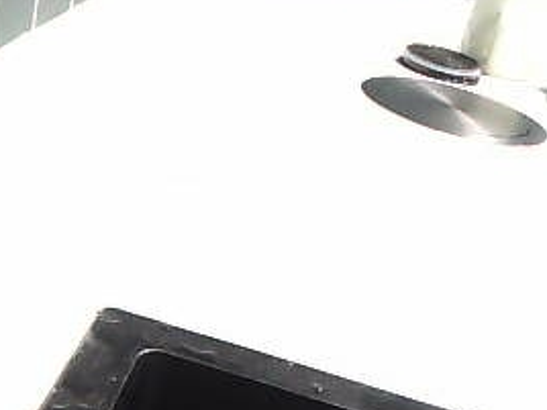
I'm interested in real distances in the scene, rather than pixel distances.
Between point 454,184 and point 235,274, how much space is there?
0.851 ft

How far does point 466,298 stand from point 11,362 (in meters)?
0.265

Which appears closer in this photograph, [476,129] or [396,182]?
[396,182]

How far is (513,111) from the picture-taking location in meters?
0.911

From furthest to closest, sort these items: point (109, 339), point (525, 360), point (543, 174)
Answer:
point (543, 174)
point (525, 360)
point (109, 339)

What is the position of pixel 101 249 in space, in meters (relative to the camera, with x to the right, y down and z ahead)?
(-0.088, 0.023, 0.466)

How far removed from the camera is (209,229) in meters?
0.519

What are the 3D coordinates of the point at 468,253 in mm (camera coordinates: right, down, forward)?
(116, 30, 579)

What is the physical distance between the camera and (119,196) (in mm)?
529

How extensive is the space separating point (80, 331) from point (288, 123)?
368 mm

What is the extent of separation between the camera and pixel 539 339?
501mm

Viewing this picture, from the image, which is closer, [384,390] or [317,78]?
[384,390]

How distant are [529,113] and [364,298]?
49.5 cm

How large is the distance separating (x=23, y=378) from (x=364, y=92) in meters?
0.562

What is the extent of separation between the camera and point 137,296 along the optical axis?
0.432 m

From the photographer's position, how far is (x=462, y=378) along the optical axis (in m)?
0.445

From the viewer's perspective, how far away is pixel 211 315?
1.427ft

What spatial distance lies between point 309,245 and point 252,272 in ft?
0.189

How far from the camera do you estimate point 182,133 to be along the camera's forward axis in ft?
2.136

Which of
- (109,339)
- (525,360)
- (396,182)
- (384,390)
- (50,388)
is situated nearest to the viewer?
(50,388)

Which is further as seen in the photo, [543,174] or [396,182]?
[543,174]

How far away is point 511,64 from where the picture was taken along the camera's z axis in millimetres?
1044

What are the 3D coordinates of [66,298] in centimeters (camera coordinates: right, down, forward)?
(-9.4, 4.3, 41.4)
